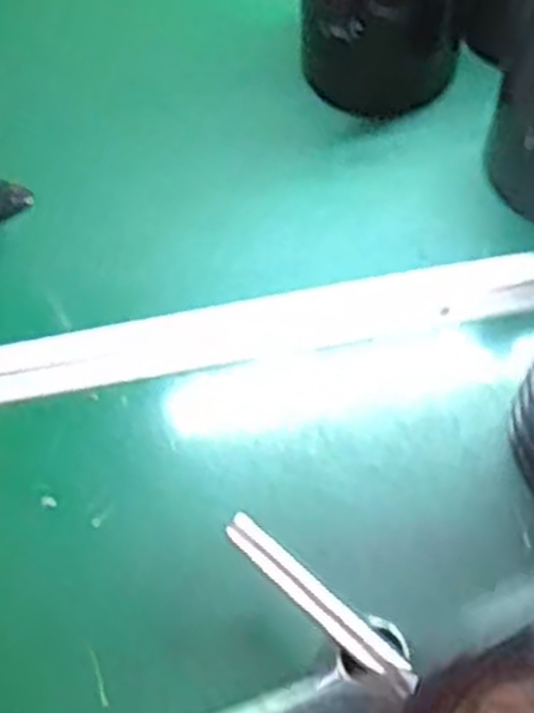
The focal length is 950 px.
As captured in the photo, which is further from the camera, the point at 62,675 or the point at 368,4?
the point at 368,4

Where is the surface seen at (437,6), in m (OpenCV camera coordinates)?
(0.129, -0.264, 0.703)

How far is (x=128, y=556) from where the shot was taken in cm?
60.1

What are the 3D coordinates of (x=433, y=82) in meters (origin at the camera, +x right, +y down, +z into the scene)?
(0.133, -0.219, 0.748)

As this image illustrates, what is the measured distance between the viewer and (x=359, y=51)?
704mm

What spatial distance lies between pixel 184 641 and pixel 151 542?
0.212 feet

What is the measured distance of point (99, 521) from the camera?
2.006ft

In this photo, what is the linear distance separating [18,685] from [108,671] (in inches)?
2.05

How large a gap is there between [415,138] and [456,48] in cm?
7.9

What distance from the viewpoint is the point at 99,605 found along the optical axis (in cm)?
58.8

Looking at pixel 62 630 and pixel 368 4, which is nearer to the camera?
pixel 62 630

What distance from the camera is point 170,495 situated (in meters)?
0.617

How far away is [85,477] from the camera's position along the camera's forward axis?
0.622 meters

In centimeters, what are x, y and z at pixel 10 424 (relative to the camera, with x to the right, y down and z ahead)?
(-17.3, 4.5, 64.4)

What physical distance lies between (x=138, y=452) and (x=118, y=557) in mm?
69

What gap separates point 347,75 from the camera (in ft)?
2.349

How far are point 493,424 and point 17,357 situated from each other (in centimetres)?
33.6

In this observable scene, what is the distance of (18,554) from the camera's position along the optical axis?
603mm

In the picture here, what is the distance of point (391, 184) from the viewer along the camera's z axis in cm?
83.9

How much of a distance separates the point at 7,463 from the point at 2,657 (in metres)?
0.121

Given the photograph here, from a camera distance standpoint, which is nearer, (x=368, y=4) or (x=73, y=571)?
(x=73, y=571)
